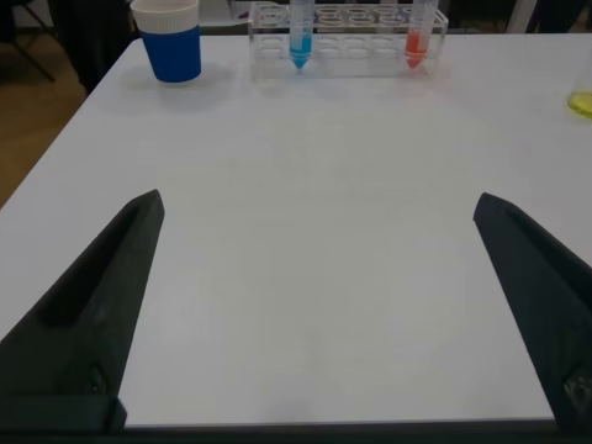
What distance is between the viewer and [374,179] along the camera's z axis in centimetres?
36.5

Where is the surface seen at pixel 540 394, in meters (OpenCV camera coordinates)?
(0.138, 0.097, 0.225)

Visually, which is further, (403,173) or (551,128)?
(551,128)

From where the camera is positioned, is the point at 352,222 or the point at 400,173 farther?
the point at 400,173

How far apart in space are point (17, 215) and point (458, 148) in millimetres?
408

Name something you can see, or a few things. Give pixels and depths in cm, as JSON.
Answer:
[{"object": "blue tube", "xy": [300, 35], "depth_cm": 48.1}]

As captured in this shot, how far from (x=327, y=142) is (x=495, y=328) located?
23.3 cm

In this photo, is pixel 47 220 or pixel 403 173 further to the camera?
pixel 403 173

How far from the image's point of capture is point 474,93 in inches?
19.25

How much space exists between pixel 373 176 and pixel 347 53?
0.816ft

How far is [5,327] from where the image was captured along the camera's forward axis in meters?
0.252

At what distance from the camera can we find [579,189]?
0.356 m

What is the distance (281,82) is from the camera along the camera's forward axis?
0.505m

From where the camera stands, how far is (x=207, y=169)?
37.3 centimetres

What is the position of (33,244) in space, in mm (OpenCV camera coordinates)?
(-203, 18, 302)

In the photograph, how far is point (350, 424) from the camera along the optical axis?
213mm

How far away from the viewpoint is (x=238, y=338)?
0.813ft

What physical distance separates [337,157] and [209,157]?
0.410 ft
